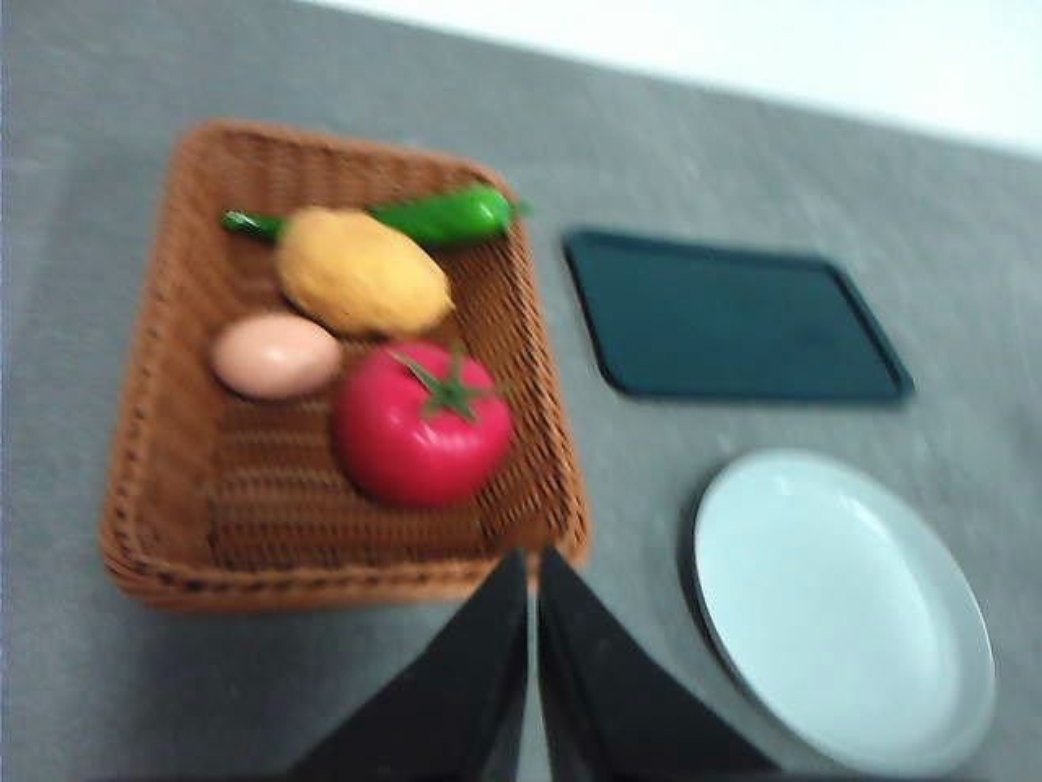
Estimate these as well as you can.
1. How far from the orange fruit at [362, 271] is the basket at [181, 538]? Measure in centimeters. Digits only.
15.5
